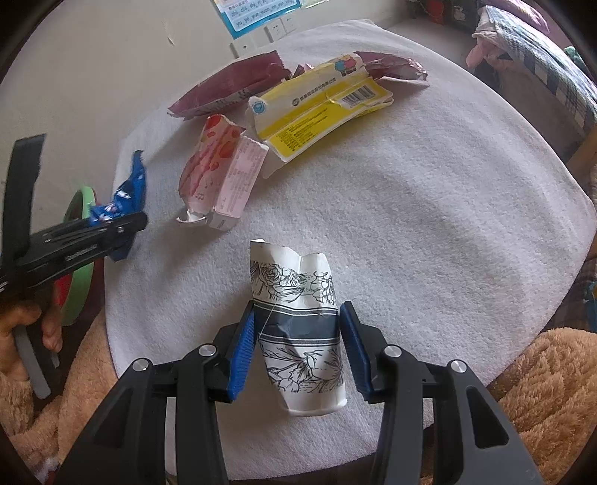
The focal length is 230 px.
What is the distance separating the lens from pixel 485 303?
11.1 cm

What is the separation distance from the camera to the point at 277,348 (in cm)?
9.7

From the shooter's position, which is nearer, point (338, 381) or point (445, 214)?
point (338, 381)

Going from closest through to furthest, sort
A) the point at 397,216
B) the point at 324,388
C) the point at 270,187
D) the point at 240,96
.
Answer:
the point at 324,388 → the point at 397,216 → the point at 270,187 → the point at 240,96

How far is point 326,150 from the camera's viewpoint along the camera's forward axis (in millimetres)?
174

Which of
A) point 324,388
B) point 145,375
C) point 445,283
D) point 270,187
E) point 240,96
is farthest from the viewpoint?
point 240,96

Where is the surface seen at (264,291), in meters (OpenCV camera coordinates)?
(-0.016, 0.019, 0.106)

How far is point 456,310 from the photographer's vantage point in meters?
0.116

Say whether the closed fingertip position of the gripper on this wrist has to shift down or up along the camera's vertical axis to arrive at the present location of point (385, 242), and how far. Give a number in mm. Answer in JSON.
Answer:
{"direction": "up", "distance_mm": 43}

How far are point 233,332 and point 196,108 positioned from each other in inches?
9.87

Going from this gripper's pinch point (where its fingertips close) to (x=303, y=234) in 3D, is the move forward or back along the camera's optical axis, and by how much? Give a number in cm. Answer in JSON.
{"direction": "forward", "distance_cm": 2.8}

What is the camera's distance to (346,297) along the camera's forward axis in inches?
5.42

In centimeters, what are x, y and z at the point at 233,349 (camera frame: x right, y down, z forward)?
(-2.5, 3.6, 7.7)

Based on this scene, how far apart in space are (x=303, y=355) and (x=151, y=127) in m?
0.408

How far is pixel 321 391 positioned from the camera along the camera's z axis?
90 mm

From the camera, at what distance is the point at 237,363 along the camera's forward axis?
2.87 inches

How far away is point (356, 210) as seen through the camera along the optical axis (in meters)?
0.153

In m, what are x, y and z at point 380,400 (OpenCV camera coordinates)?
(0.028, 0.051, 0.062)

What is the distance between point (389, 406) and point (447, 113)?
24.2 centimetres

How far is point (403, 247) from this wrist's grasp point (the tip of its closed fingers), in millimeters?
78

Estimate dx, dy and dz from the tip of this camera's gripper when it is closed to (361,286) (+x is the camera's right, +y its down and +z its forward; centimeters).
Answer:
(3.8, -1.5, 0.8)

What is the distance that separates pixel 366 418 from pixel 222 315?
0.123 m

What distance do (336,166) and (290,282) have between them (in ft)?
0.347

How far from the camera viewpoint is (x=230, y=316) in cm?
15.3

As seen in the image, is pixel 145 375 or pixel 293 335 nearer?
pixel 145 375

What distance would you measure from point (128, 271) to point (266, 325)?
0.194 metres

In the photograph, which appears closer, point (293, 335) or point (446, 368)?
point (446, 368)
